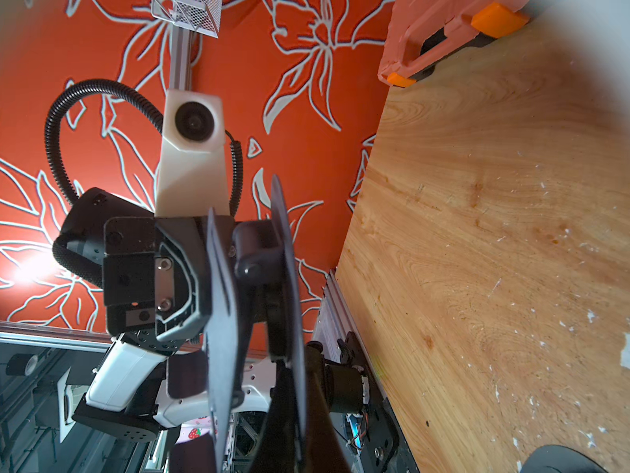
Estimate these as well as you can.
Given point (185, 255) and point (280, 130), the farther one from the lens is point (280, 130).
For point (593, 299) versus point (547, 146), the deeper object is point (547, 146).
Point (150, 65) appears at a camera distance of 50.1 cm.
From the lens, point (448, 295) is about 31.3 cm away.
A string stretched from point (593, 299) to point (280, 130) would measure 54.6 cm.
Point (425, 417) sits 31.8 cm from the camera.
